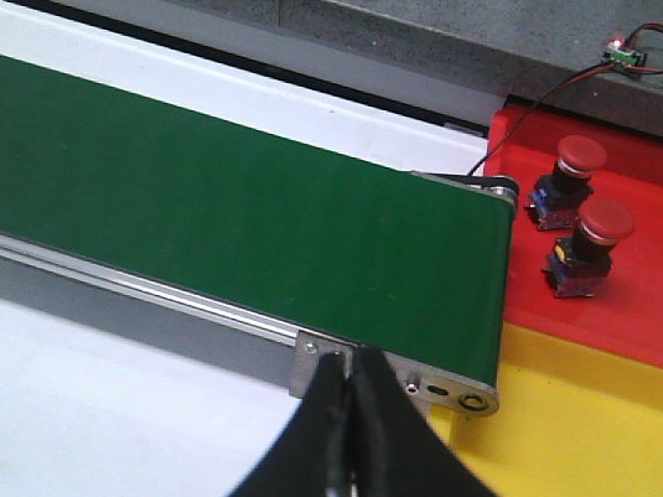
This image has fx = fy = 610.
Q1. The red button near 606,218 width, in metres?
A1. About 0.035 metres

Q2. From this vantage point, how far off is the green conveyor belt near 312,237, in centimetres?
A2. About 37.8 centimetres

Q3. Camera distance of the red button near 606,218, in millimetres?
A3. About 416 millimetres

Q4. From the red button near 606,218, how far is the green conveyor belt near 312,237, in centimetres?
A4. About 20.1 centimetres

